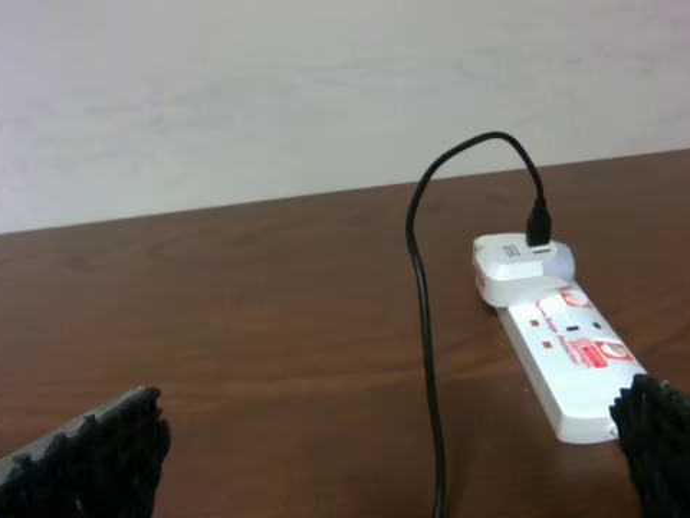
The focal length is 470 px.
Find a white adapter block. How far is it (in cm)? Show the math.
Pixel: (581, 366)
Opposite edges: (532, 385), (622, 340)
Apparent size = √((622 − 532)² + (385 − 340)²) = 101 px
Actual size ≈ 6.4 cm
Distance from the camera = focal length × actual size / apparent size = 470 × 6.4 / 101 = 29.8 cm
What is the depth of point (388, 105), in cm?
57.3
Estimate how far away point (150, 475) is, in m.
0.093
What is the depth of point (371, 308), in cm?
39.2
